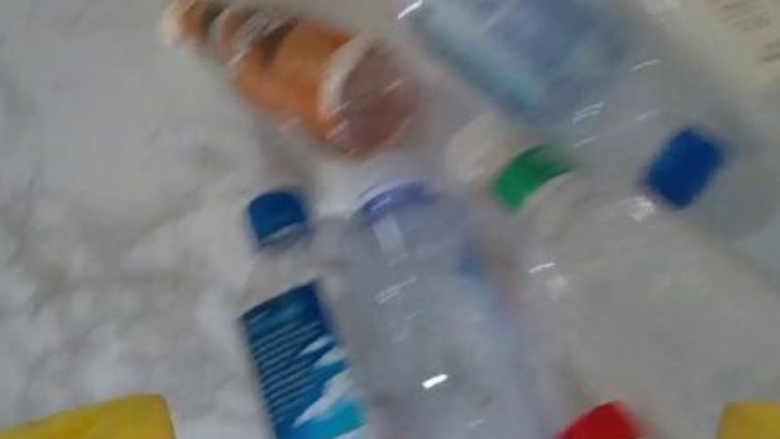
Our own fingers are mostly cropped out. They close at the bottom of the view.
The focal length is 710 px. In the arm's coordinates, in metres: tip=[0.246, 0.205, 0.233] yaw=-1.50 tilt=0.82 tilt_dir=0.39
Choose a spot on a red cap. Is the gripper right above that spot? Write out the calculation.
Red cap: pixel (603, 430)
Spot straight below the gripper: (611, 422)
Error right in the picture ≈ -0.003 m
Error up in the picture ≈ -0.004 m
Picture right, in the arm's axes = (cos(yaw), sin(yaw)) = (cos(-1.50), sin(-1.50)) = (0.071, -0.997)
Picture up, in the arm's axes = (-sin(yaw), cos(yaw)) = (0.997, 0.071)
Move = error right × picture right + error up × picture up = -0.003 × (0.071, -0.997) + (-0.004) × (0.997, 0.071) = (-0.004, 0.003) m
Target = tip + move = (0.246, 0.205) + (-0.004, 0.003) = (0.242, 0.208) m
Length of the move = √((-0.004)² + 0.003²) = 0.005 m
Lined up (within 0.02 m)? 0.005 < 0.02, so yes
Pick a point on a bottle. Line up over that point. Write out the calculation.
Bottle: pixel (316, 76)
Spot straight below the gripper: (611, 422)
Error right in the picture ≈ -0.110 m
Error up in the picture ≈ 0.140 m
Picture right, in the arm's axes = (cos(yaw), sin(yaw)) = (cos(-1.50), sin(-1.50)) = (0.071, -0.997)
Picture up, in the arm's axes = (-sin(yaw), cos(yaw)) = (0.997, 0.071)
Move = error right × picture right + error up × picture up = -0.110 × (0.071, -0.997) + 0.140 × (0.997, 0.071) = (0.132, 0.120) m
Target = tip + move = (0.246, 0.205) + (0.132, 0.120) = (0.378, 0.325) m
Length of the move = √(0.132² + 0.120²) = 0.178 m
Lined up before moving (within 0.02 m)? 0.178 ≥ 0.02, so no
